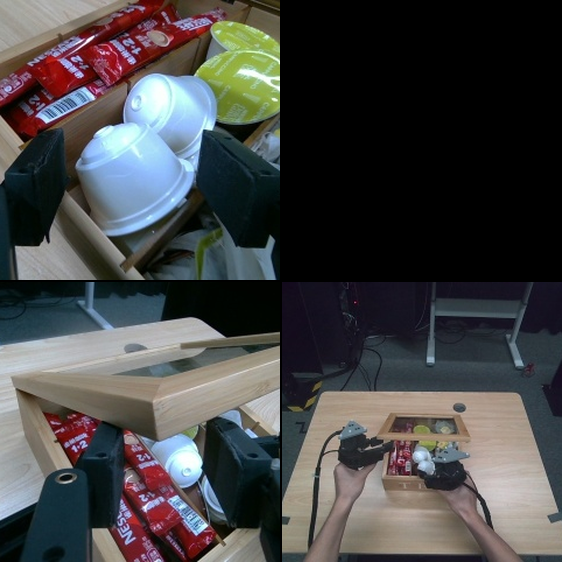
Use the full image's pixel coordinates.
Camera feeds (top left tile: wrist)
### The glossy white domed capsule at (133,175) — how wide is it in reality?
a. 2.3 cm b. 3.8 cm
b

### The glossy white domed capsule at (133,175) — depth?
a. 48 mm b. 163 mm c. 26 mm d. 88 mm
d

